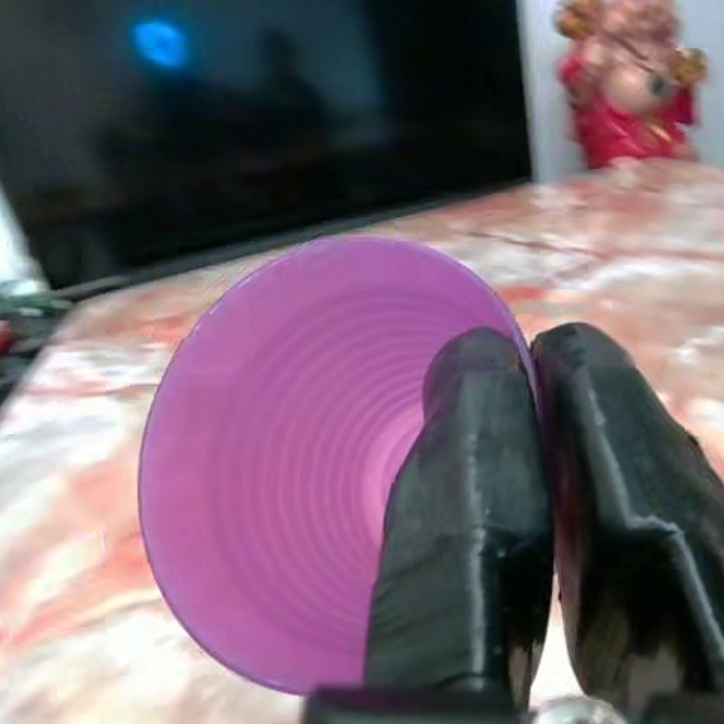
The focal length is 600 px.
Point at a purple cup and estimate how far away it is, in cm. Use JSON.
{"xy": [287, 414], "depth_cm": 13.5}
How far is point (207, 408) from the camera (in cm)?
12.1
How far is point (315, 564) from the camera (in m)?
0.13
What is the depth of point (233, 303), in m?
0.12
